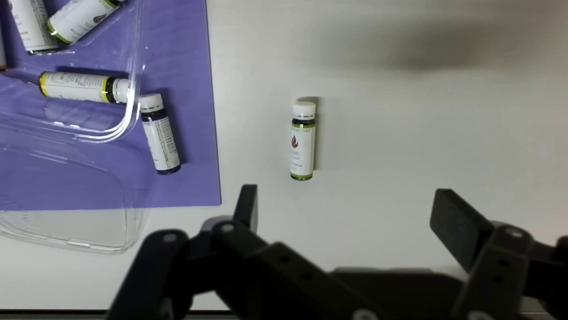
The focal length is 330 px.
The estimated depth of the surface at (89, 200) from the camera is 359 millimetres.
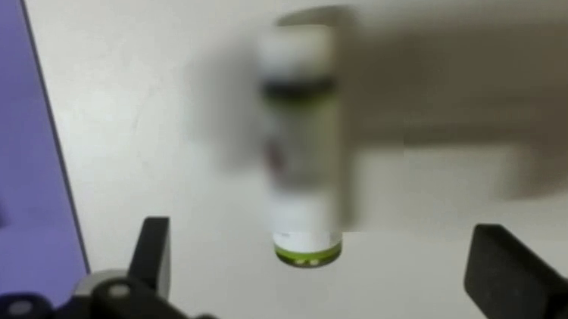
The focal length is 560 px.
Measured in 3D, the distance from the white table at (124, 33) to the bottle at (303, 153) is 73 millimetres.
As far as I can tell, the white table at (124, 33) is 184 millimetres from the camera.
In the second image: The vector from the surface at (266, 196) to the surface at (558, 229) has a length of 103 millimetres.
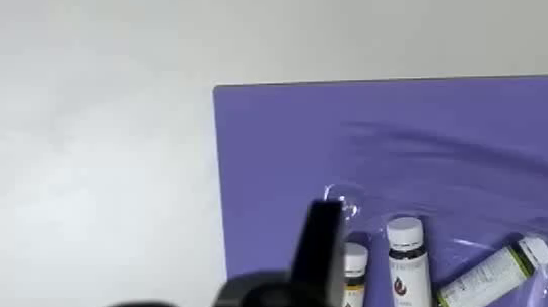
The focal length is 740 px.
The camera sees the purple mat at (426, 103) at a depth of 441 millimetres.
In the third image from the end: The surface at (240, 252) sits 101 millimetres from the camera.
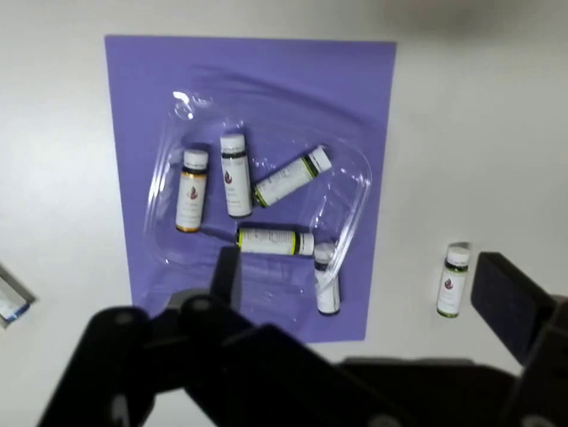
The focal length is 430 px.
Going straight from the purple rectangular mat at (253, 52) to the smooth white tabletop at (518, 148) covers 285 millimetres.
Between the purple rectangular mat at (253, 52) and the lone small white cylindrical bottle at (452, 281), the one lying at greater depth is the lone small white cylindrical bottle.
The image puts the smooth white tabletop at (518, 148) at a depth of 449 millimetres.
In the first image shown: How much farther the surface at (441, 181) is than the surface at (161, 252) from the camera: 267 millimetres.
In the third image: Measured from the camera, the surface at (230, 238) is 467 millimetres away.
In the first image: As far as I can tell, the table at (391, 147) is 349 millimetres from the camera.
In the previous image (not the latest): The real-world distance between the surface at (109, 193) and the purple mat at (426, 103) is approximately 195 millimetres.
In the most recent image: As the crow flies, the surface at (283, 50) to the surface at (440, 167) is 197 millimetres.
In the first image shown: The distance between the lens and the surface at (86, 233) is 375 millimetres.
